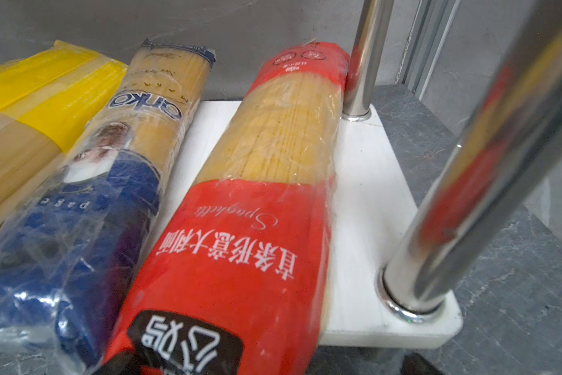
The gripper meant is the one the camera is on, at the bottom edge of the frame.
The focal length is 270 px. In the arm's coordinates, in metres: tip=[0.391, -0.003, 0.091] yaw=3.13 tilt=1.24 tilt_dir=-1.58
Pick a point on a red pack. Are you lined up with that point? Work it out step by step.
Red pack: pixel (258, 226)
Going straight down, the gripper lands at: (266, 363)
Gap right in the picture ≈ -0.002 m
Gap up in the picture ≈ 0.038 m
Picture right, in the arm's axes = (cos(yaw), sin(yaw)) = (cos(3.13), sin(3.13)) = (-1.000, 0.012)
Picture up, in the arm's axes = (-sin(yaw), cos(yaw)) = (-0.012, -1.000)
Move = gap right × picture right + gap up × picture up = -0.002 × (-1.000, 0.012) + 0.038 × (-0.012, -1.000) = (0.002, -0.038) m
New position = tip + move = (0.391, -0.003) + (0.002, -0.038) = (0.393, -0.041) m
Distance to move = √(0.002² + (-0.038)²) = 0.038 m
Lined up (within 0.02 m)? 0.038 ≥ 0.02, so no
